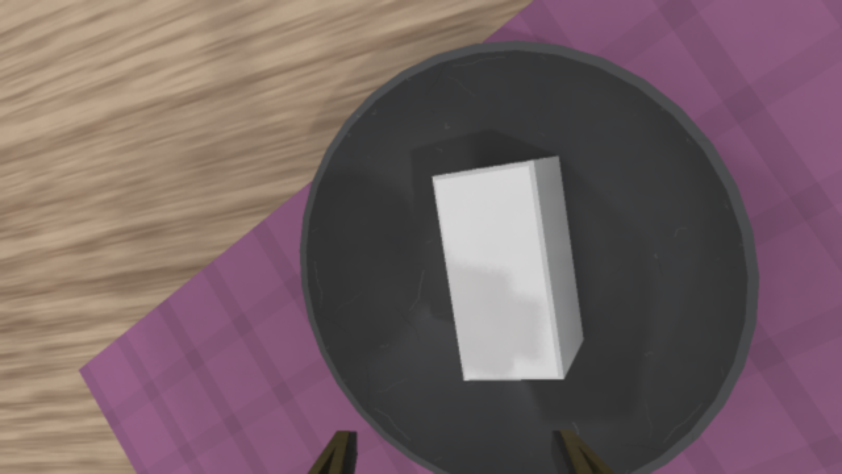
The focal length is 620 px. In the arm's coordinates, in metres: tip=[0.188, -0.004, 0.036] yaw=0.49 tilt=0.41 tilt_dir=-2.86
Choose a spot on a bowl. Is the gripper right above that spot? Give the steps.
Bowl: pixel (626, 250)
Spot straight below the gripper: (504, 375)
Offset right in the picture ≈ 0.033 m
Offset up in the picture ≈ 0.037 m
Picture right, in the arm's axes = (cos(yaw), sin(yaw)) = (cos(0.49), sin(0.49)) = (0.882, 0.471)
Picture up, in the arm's axes = (-sin(yaw), cos(yaw)) = (-0.471, 0.882)
Move = offset right · picture right + offset up · picture up = 0.033 · (0.882, 0.471) + 0.037 · (-0.471, 0.882) = (0.012, 0.048) m
New position = tip + move = (0.188, -0.004) + (0.012, 0.048) = (0.200, 0.044) m
Distance to move = √(0.012² + 0.048²) = 0.049 m
Lined up (within 0.02 m)? 0.049 ≥ 0.02, so no
